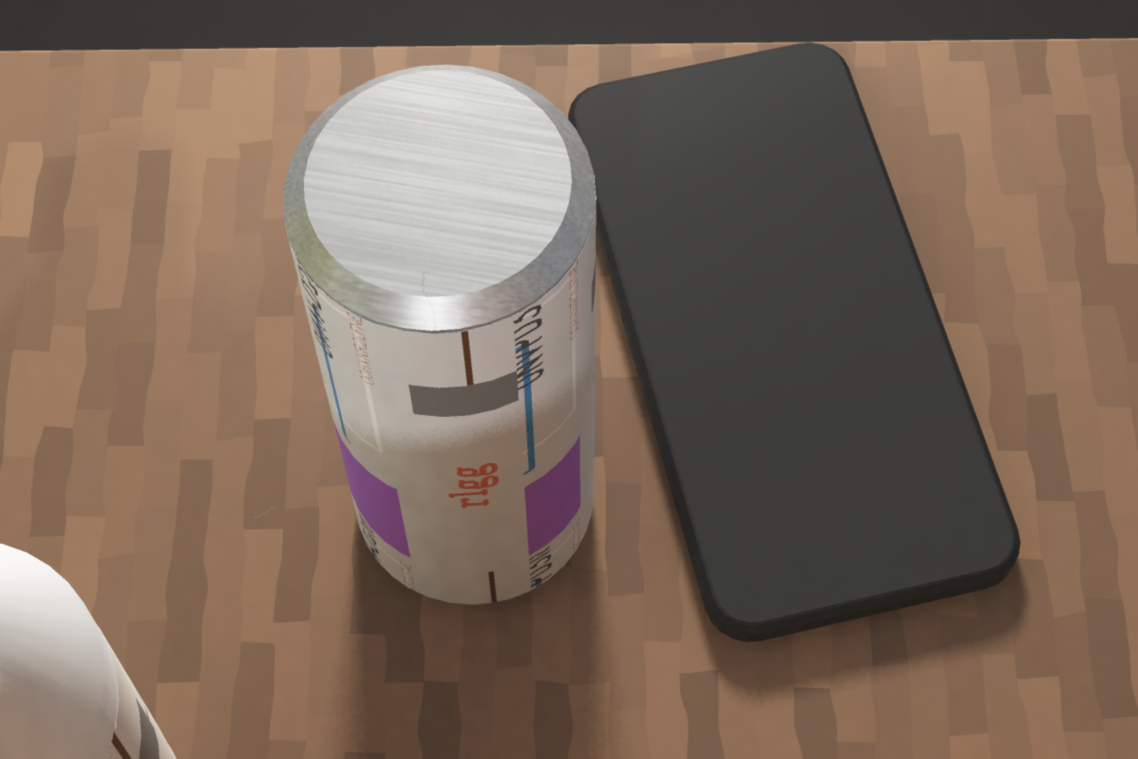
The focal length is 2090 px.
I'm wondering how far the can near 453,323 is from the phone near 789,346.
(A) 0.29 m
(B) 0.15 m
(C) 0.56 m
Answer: B
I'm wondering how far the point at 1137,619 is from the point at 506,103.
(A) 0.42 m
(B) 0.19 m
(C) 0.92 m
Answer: B
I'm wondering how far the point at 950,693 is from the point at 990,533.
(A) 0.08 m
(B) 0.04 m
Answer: B
